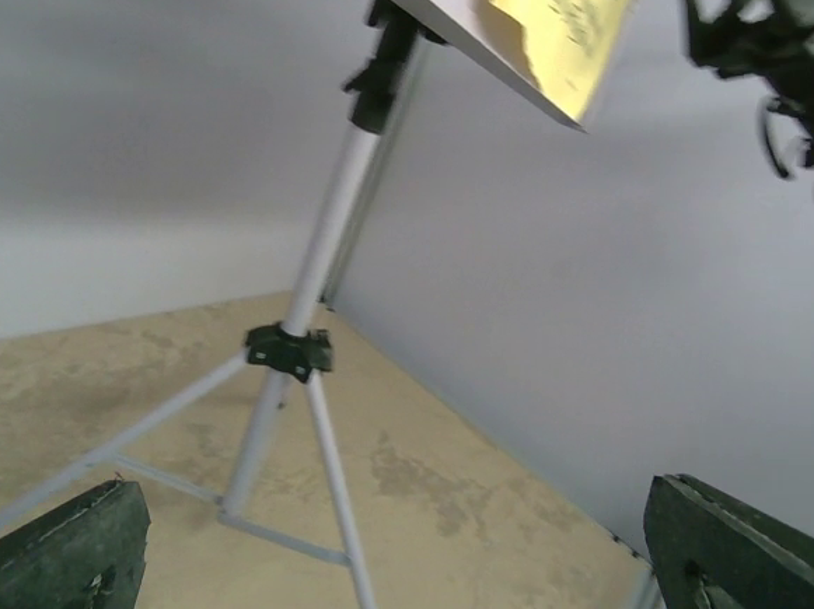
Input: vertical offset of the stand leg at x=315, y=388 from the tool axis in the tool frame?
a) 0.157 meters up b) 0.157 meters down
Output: b
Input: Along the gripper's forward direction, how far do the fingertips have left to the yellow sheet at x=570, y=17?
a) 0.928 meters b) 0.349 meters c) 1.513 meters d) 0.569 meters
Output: b
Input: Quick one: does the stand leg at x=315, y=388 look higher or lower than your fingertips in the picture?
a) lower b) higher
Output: b
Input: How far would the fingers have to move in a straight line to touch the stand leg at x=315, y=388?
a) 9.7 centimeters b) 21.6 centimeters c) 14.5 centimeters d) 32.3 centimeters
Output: d
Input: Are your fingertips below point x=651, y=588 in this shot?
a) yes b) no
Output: b
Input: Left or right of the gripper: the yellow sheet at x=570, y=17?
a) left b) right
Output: b
